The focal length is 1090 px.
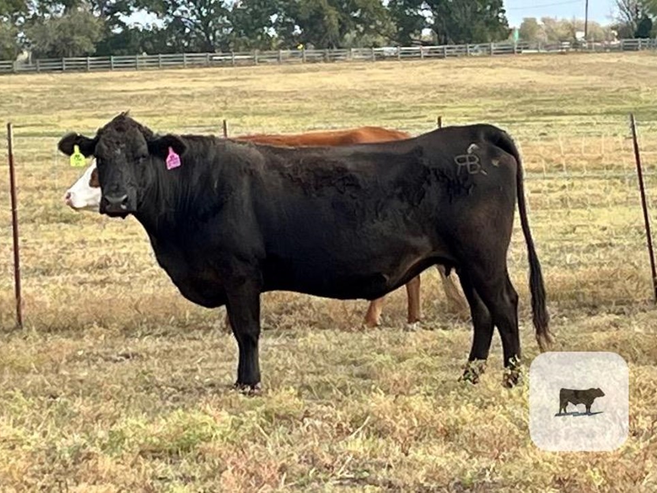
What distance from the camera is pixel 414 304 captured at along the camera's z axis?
8895mm

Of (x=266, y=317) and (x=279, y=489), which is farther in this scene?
(x=266, y=317)

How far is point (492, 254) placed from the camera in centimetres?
687

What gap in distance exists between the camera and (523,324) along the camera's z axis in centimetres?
869

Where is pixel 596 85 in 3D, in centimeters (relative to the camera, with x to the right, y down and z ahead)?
(1111, -666, 4520)

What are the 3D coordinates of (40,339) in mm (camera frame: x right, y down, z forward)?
(-2245, 728, 8478)

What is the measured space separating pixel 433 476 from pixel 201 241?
100.0 inches

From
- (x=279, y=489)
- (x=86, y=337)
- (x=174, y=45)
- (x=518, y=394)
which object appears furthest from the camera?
(x=174, y=45)

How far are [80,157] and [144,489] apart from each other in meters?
3.10

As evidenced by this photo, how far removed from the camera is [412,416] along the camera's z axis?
5.85 metres

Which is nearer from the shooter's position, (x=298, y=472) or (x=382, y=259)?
(x=298, y=472)

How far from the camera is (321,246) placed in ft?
22.6

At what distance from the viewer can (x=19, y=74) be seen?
190 ft

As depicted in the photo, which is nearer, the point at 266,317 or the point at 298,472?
the point at 298,472

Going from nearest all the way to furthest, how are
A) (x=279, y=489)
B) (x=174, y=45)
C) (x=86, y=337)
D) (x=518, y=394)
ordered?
(x=279, y=489) < (x=518, y=394) < (x=86, y=337) < (x=174, y=45)

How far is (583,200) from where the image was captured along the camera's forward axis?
15.5 m

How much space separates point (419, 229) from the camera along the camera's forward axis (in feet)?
22.5

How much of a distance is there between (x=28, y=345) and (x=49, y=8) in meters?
67.5

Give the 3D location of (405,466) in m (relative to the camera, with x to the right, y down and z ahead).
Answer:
(0.36, 1.03, 5.14)

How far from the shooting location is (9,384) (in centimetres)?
710

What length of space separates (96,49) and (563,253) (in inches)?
2386

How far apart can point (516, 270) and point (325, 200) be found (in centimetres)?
433

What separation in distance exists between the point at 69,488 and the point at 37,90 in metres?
45.2
